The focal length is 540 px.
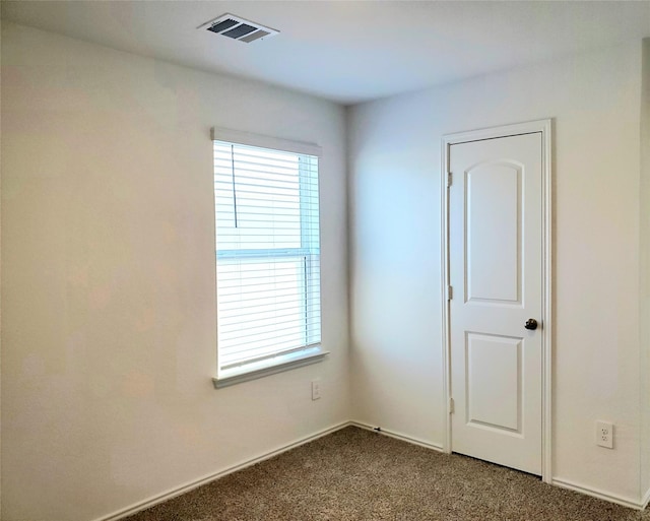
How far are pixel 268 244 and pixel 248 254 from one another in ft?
0.56

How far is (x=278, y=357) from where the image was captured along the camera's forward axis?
3482mm

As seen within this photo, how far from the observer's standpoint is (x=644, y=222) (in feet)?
8.94

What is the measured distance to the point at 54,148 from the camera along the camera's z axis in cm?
247

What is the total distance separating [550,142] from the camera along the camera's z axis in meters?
2.96

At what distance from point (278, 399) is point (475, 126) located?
2096 mm

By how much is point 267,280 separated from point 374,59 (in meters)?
1.44

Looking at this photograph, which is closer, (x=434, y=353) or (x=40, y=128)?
(x=40, y=128)

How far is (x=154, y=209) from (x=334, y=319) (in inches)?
62.1

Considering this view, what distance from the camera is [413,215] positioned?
11.7ft

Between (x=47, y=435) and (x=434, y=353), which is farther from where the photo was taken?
(x=434, y=353)

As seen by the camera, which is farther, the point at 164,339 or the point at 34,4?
the point at 164,339

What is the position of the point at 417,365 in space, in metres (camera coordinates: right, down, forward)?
(0.62, 0.70, 3.61)

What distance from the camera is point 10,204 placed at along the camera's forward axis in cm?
234

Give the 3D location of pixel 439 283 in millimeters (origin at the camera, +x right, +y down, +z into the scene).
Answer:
(729, 149, 3465)

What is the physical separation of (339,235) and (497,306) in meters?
1.23

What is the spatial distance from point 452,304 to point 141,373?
187 centimetres

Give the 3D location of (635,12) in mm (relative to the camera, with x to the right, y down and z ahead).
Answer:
(1332, -1064, 2330)

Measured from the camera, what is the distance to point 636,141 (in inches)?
106

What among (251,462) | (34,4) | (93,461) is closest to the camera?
(34,4)

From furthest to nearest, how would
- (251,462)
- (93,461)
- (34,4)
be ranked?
(251,462)
(93,461)
(34,4)

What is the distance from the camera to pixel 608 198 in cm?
278

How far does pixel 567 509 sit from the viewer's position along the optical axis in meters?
2.73
